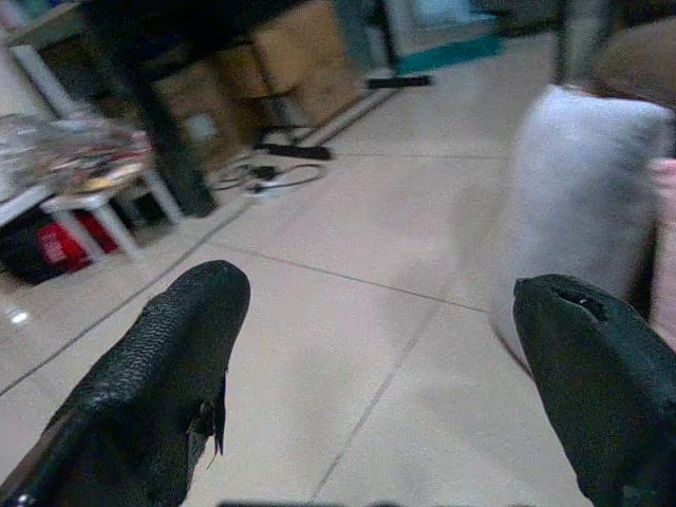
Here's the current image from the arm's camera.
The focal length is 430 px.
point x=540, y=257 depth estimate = 0.59 metres
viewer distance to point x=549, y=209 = 0.56 metres
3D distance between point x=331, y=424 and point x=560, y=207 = 0.49 metres
